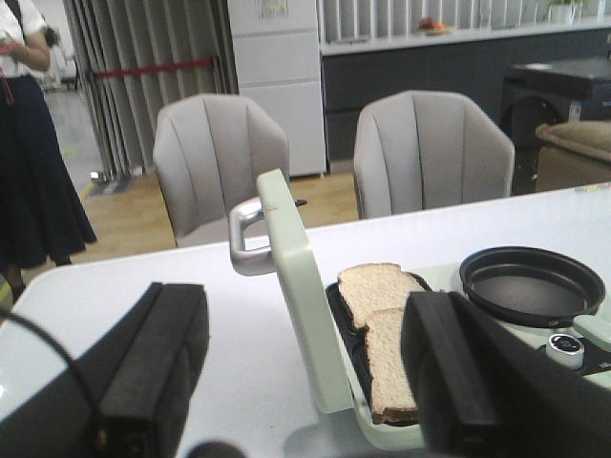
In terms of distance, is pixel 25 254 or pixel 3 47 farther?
pixel 25 254

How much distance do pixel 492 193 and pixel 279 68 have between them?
7.109ft

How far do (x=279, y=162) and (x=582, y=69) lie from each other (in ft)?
4.67

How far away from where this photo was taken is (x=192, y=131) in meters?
1.70

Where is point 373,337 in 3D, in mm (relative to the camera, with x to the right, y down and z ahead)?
(72, 138, 499)

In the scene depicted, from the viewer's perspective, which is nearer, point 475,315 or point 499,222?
point 475,315

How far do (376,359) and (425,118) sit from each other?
3.662 feet

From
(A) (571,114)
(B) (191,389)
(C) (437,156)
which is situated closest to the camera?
(B) (191,389)

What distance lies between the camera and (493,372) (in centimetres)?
8.3

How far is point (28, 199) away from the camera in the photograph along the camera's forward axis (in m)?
1.96

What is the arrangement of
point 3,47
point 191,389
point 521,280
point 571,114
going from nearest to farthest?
1. point 191,389
2. point 521,280
3. point 3,47
4. point 571,114

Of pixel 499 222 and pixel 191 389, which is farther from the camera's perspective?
pixel 499 222

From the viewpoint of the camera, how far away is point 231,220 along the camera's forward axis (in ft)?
1.54

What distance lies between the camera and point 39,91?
1953 millimetres

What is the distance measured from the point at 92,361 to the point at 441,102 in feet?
4.87

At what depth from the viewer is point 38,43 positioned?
1.87m

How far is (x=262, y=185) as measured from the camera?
0.51 metres

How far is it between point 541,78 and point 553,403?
7.882ft

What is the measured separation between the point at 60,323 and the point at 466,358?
2.500ft

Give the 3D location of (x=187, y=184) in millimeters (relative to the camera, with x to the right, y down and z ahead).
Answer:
(-425, -83, 1680)

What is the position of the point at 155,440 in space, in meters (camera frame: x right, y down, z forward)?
(-0.024, 0.037, 0.075)

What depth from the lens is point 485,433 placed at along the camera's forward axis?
0.249 feet

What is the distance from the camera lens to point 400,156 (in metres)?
1.45
